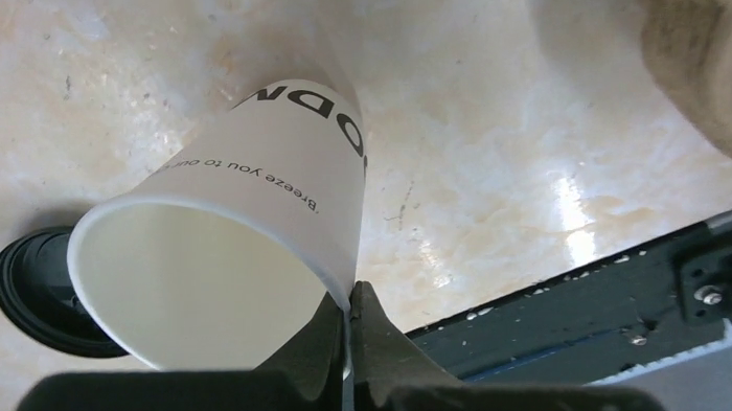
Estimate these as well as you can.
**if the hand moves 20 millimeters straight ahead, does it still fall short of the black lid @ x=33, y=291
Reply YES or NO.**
YES

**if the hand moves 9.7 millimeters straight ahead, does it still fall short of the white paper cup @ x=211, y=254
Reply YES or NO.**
YES

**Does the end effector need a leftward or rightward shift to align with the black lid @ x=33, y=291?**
From what I can see, left.

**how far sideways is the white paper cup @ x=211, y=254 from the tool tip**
About 5.1 centimeters left, I think.

